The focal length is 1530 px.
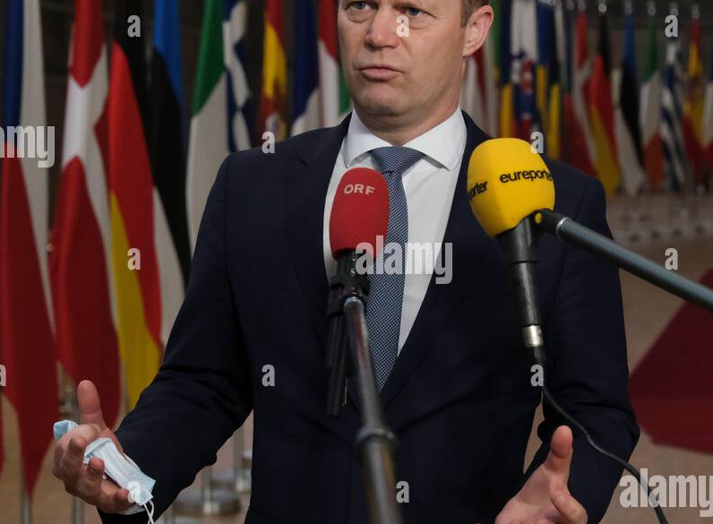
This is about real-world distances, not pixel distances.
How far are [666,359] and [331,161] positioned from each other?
850 centimetres

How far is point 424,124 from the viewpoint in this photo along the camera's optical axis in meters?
1.90

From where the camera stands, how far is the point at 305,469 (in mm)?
1818

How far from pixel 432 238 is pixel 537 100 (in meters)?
12.4

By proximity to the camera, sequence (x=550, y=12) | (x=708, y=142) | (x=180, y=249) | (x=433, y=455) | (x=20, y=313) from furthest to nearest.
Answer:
(x=708, y=142) > (x=550, y=12) > (x=180, y=249) > (x=20, y=313) > (x=433, y=455)

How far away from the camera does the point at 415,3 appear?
1.83m

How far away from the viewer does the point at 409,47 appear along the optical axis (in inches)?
71.8

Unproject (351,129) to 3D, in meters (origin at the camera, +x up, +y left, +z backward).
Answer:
(0.17, 0.01, -1.96)

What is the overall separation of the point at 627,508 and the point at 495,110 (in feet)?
23.6

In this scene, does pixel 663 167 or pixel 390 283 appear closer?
pixel 390 283

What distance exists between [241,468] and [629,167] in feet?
33.0

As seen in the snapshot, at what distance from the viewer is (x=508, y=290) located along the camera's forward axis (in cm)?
185

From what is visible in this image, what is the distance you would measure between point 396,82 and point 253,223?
253 mm

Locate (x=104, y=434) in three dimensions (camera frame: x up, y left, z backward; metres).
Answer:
(-0.18, 0.26, -1.59)

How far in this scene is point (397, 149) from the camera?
1907 mm

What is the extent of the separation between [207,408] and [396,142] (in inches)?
16.0

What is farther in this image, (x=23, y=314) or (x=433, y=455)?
(x=23, y=314)

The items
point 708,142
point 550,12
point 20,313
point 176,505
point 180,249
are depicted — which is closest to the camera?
point 20,313

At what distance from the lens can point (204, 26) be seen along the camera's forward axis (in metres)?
6.34

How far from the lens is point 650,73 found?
56.2 feet

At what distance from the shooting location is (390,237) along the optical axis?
184 cm

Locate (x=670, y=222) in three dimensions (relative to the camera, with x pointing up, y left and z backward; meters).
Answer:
(0.52, -4.16, -20.21)
